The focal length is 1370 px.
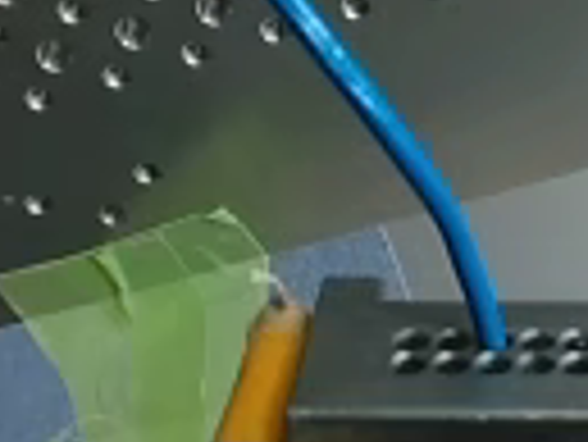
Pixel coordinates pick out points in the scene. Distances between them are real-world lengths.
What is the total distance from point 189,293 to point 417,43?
105mm

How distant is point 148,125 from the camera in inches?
13.59

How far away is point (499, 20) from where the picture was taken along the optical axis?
316mm

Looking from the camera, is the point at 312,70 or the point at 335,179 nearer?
the point at 312,70

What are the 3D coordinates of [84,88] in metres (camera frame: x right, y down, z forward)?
(-0.049, -0.032, 0.338)

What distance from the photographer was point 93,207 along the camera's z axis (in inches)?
14.41

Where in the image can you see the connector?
(531,366)

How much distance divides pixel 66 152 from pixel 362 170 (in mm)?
73

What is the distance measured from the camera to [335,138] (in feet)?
1.131

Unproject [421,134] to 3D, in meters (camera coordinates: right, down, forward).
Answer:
(0.031, -0.022, 0.342)

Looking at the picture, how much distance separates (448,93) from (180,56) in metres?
0.064

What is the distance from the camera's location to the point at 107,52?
0.330 m

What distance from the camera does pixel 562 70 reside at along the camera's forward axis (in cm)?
32.4

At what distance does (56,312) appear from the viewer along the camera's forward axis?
0.394 meters

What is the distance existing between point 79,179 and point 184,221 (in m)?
0.028

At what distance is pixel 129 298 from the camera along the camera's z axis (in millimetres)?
389
